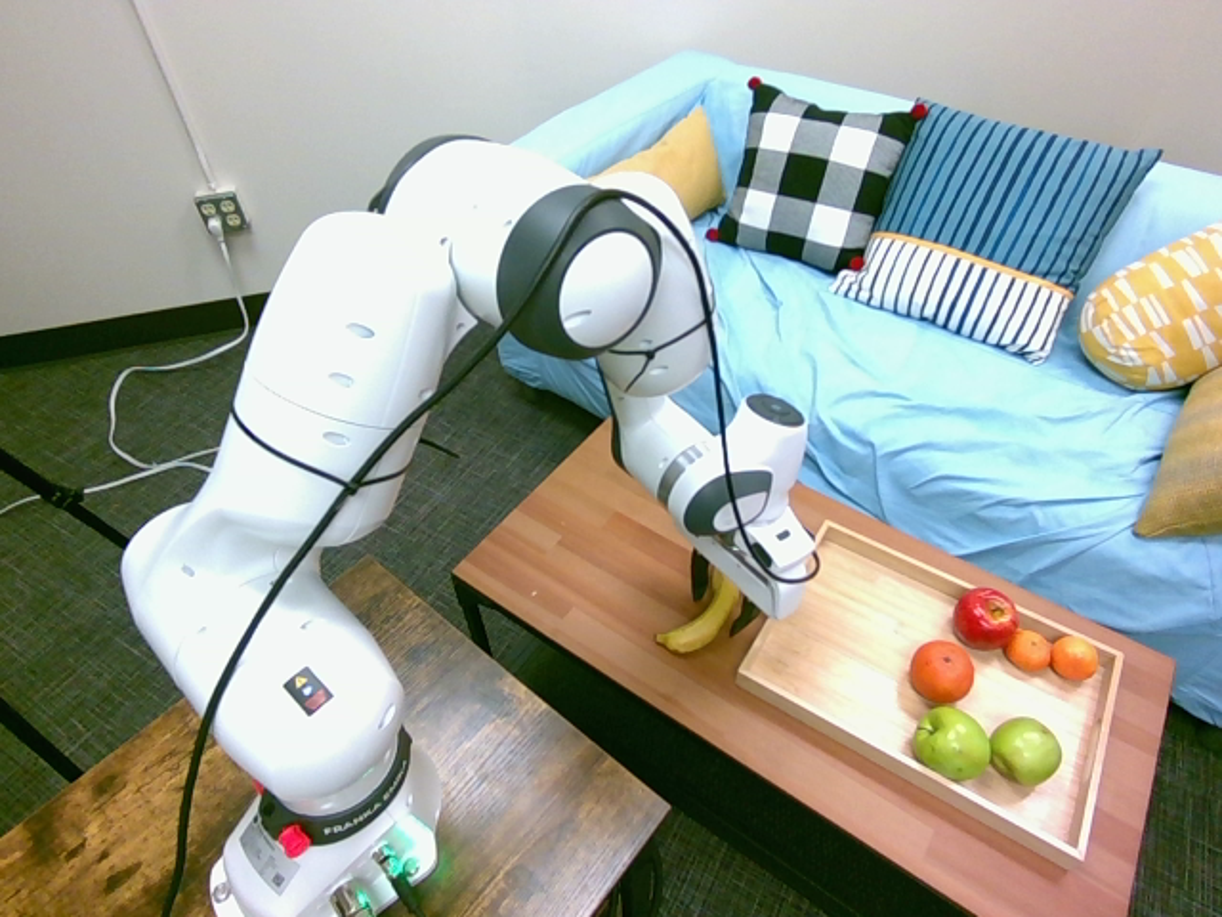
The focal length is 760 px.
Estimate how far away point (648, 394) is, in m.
0.653
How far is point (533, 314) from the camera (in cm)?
44.5
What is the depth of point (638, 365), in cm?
61.7
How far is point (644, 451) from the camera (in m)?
0.833
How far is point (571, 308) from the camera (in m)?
0.440
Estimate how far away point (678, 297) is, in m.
0.566
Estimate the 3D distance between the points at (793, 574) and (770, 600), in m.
0.048
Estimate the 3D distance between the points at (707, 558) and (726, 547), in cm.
6.2
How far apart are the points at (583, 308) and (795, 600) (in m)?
0.578
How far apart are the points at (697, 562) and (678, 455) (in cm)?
26.6
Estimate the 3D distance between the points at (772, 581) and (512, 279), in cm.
56.7
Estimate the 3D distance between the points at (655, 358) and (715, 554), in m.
0.432
